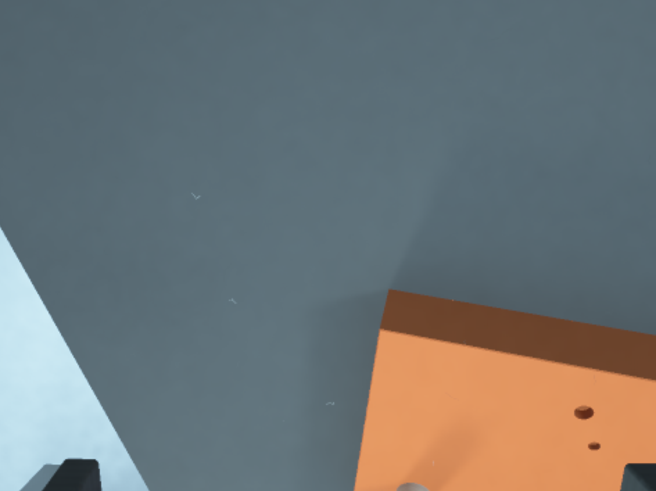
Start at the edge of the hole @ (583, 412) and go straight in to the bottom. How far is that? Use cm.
0.5
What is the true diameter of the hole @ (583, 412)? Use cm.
0.7
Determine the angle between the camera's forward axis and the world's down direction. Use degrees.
29
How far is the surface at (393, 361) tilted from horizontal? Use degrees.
0
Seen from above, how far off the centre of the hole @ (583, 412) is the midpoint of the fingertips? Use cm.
10.3
